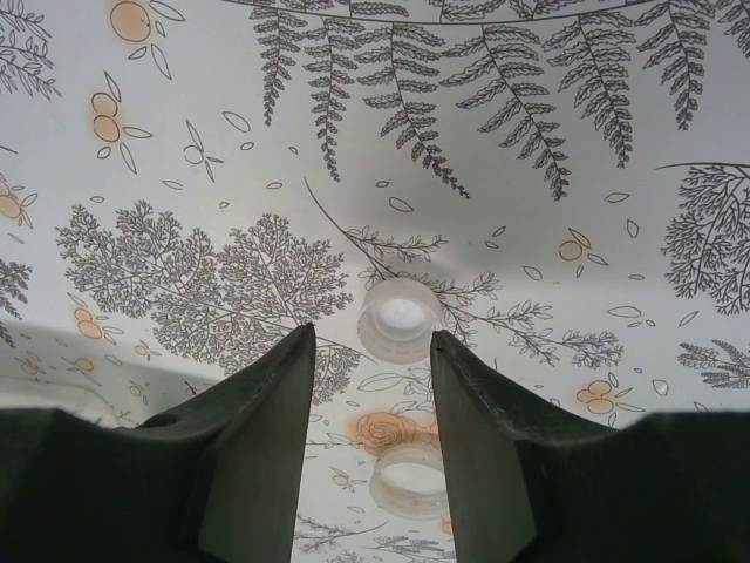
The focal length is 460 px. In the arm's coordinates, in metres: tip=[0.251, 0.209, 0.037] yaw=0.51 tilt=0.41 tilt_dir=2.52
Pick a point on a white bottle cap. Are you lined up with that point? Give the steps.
White bottle cap: pixel (400, 317)
Spot straight below the gripper: (383, 304)
Gap right in the picture ≈ 0.006 m
Gap up in the picture ≈ -0.006 m
Picture right, in the arm's axes = (cos(yaw), sin(yaw)) = (cos(0.51), sin(0.51)) = (0.873, 0.488)
Picture up, in the arm's axes = (-sin(yaw), cos(yaw)) = (-0.488, 0.873)
Move = gap right × picture right + gap up × picture up = 0.006 × (0.873, 0.488) + (-0.006) × (-0.488, 0.873) = (0.008, -0.002) m
Target = tip + move = (0.251, 0.209) + (0.008, -0.002) = (0.259, 0.207) m
Distance to move = √(0.008² + (-0.002)²) = 0.008 m
Lined up (within 0.02 m)? 0.008 < 0.02, so yes
